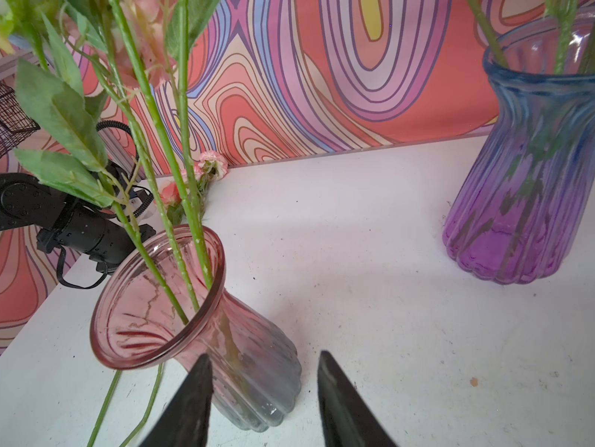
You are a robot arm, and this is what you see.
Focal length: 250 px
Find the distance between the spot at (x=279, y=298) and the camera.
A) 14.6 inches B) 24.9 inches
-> A) 14.6 inches
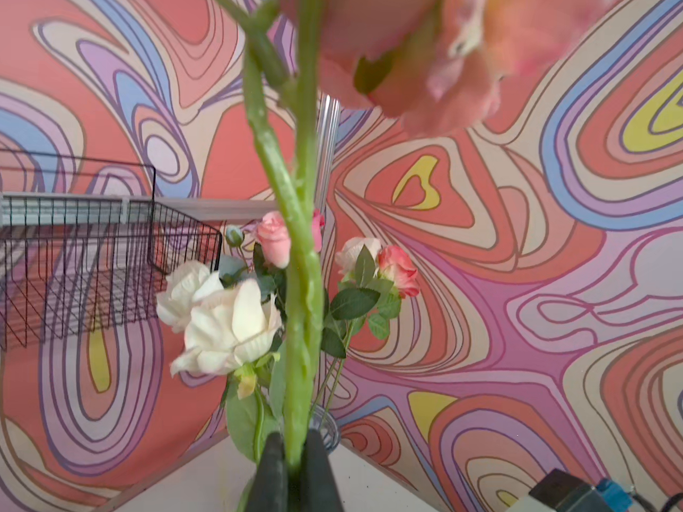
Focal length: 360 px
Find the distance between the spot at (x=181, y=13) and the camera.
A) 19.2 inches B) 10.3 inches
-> A) 19.2 inches
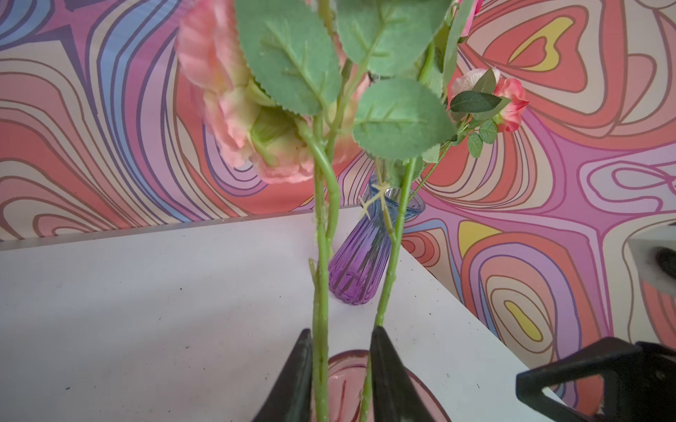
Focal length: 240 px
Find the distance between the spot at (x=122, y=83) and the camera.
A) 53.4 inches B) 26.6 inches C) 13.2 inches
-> C) 13.2 inches
